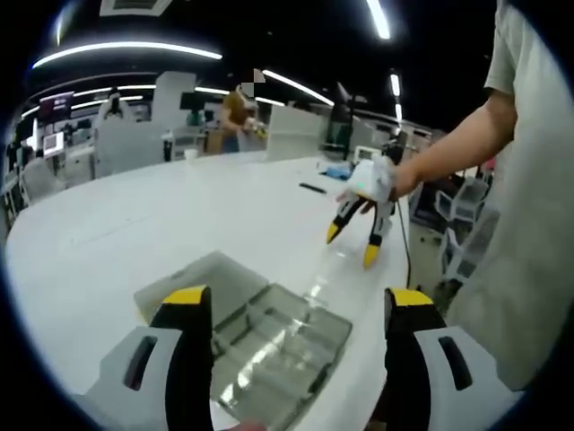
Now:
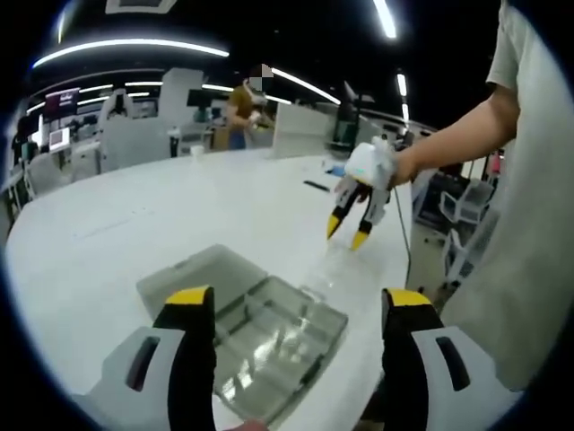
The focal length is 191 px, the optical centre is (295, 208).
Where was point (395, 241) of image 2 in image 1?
[393, 242]
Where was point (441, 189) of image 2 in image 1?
[436, 187]
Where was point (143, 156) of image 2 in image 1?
[137, 161]
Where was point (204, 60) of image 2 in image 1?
[197, 63]
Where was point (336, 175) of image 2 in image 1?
[331, 177]
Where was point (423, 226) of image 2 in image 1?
[419, 225]
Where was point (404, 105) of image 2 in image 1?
[398, 105]
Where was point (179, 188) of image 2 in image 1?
[174, 193]
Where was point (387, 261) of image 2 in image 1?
[387, 264]
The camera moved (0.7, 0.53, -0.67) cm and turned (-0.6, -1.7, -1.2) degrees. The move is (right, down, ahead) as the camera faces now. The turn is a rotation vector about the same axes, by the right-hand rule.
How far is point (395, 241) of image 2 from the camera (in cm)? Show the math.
Same point in image 1: (393, 242)
Lens distortion: too large to triangulate
Estimated depth ~ 46.4 cm
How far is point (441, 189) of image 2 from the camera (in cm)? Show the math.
Same point in image 1: (436, 187)
Lens distortion: too large to triangulate
Estimated depth ~ 217.9 cm
